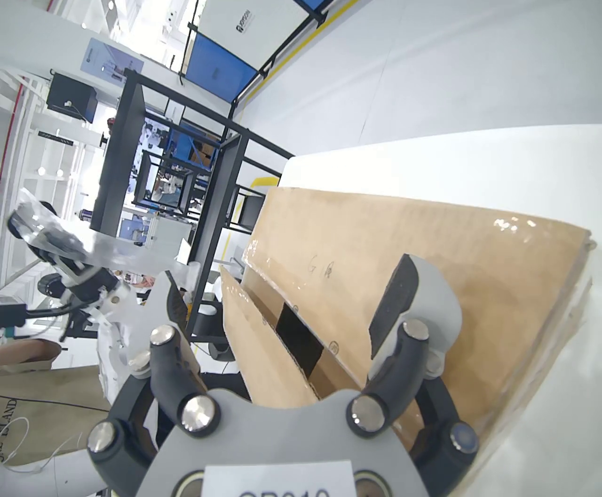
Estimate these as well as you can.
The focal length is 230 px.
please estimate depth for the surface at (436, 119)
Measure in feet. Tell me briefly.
Close to 3.0 feet.
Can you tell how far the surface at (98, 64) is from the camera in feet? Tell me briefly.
Approximately 9.5 feet.
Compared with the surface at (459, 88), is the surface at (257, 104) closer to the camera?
no
